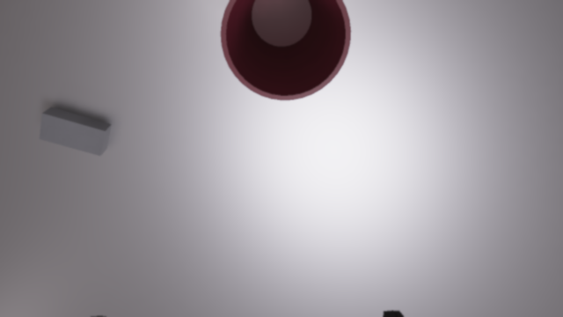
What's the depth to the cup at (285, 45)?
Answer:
33.1 cm
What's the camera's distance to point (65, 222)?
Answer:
40.0 cm
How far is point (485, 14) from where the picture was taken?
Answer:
32.9 cm
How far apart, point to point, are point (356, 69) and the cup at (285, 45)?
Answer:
6.1 cm
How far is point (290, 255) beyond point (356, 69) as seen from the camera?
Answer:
7.8 cm
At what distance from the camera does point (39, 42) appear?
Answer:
33.0 cm
